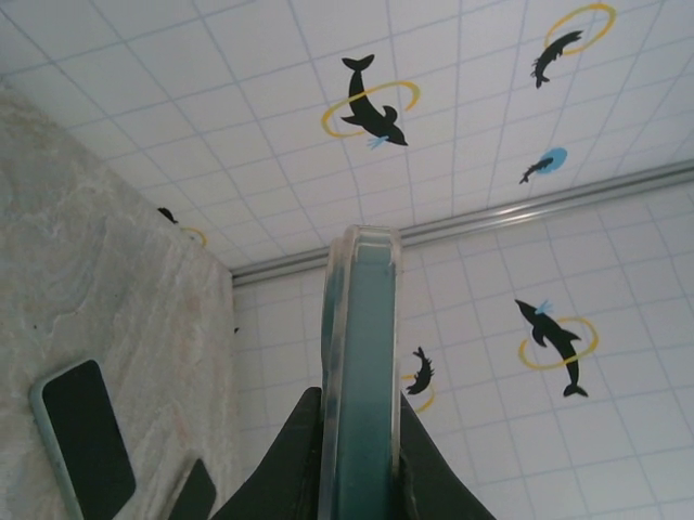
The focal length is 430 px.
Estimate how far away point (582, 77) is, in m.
0.548
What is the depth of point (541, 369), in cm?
72.1
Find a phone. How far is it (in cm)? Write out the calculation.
Location: (71, 403)
Edge pixels: (49, 455), (119, 432)
Span in pixels = √((119 − 49)² + (455 − 432)²) = 74 px
Real span ≈ 7.0 cm
Distance from the camera = focal length × real span / span in pixels = 430 × 7.0 / 74 = 40.7 cm
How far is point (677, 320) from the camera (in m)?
0.709
